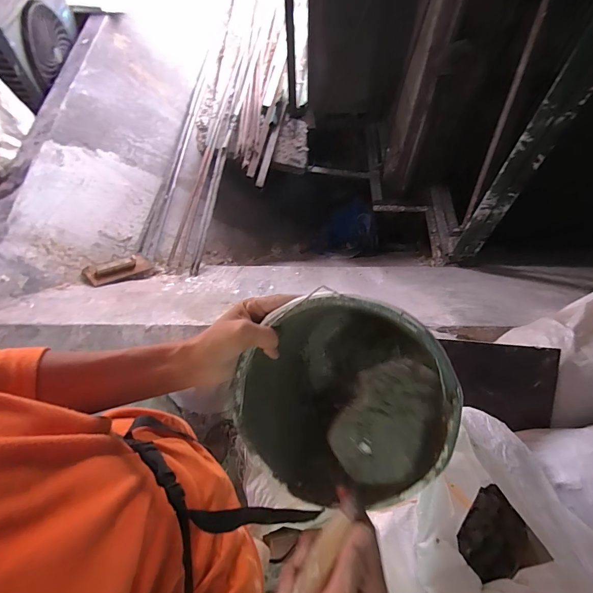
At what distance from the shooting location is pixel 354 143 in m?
2.325

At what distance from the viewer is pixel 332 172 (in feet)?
7.911

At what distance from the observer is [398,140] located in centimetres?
216.9

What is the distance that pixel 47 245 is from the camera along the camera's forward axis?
54.43 inches

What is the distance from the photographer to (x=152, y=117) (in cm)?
202.1

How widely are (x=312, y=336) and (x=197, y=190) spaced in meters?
1.653

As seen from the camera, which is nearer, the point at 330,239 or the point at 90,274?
the point at 90,274

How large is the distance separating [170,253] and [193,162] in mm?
652

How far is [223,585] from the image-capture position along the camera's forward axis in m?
0.397

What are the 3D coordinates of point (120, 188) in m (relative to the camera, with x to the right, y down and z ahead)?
(-0.830, -0.511, 1.725)

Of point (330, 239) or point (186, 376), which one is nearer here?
point (186, 376)

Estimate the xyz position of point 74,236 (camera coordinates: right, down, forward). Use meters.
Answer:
(-0.915, -0.250, 1.506)

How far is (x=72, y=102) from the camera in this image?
1.758 meters

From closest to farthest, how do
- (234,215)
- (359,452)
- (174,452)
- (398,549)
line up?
(359,452), (174,452), (398,549), (234,215)

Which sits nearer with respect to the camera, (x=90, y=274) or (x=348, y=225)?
(x=90, y=274)

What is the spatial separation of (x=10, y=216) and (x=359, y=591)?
1612 millimetres

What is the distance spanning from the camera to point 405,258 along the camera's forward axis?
8.014ft

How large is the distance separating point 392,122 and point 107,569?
2.384 m

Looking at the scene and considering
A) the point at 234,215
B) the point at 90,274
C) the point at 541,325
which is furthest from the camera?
the point at 234,215

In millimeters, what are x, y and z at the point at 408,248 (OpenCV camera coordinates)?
(787, -338, 2538)

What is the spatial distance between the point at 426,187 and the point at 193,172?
4.477ft

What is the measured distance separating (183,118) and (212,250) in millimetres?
796

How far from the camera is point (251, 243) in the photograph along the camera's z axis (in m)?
2.359
